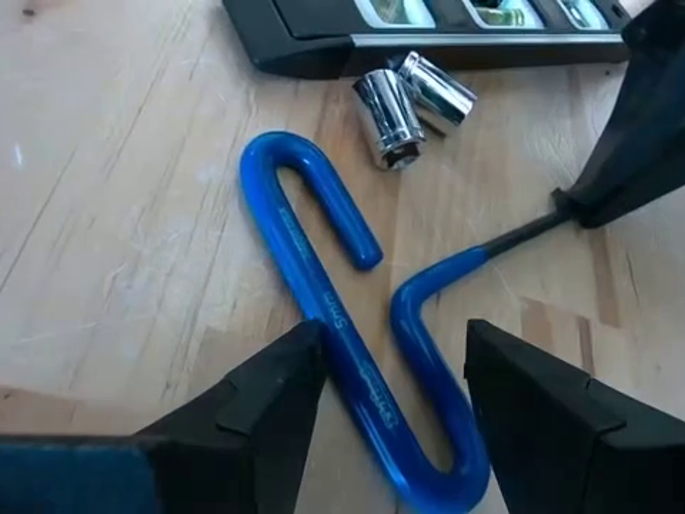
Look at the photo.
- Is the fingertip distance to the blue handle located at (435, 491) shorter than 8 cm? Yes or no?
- Yes
